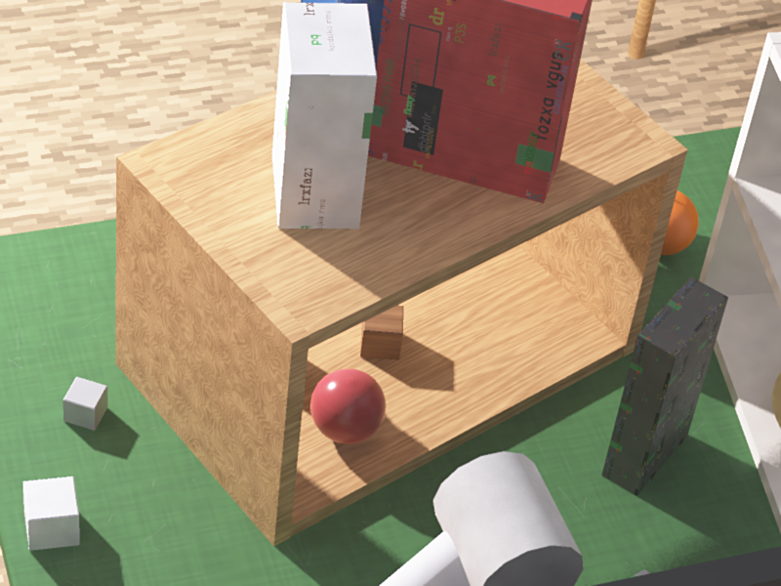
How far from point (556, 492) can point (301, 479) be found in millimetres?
230

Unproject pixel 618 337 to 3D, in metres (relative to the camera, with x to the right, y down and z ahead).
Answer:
(0.216, 0.042, 2.039)

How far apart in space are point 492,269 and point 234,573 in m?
0.435

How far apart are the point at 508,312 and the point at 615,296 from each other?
0.346ft

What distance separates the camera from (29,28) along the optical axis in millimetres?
3631

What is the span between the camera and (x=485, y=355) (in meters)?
2.008

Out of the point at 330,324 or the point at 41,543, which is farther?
the point at 41,543

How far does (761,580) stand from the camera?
1.154 metres

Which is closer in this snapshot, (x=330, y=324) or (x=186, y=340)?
(x=330, y=324)

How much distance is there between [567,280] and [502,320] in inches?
3.16

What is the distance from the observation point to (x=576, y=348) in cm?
202.5

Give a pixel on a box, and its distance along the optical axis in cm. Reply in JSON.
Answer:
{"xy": [664, 385], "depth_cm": 182.3}

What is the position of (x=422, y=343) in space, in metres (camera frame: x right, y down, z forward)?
(0.030, 0.047, 2.011)

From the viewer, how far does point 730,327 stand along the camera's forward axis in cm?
206.8

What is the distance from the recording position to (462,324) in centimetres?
203.2

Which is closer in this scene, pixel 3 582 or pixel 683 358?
pixel 683 358

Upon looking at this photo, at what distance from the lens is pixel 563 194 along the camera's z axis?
1.816m

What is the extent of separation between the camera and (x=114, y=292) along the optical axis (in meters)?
2.043
